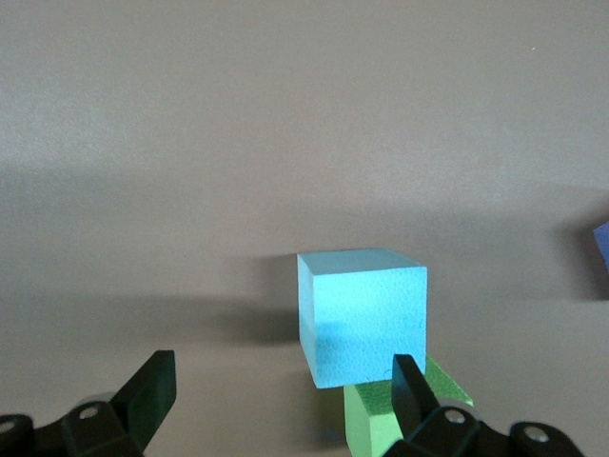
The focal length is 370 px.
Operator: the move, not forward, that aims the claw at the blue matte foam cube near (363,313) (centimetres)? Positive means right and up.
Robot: (4, 2)
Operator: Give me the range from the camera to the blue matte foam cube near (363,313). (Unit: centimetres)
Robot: 18
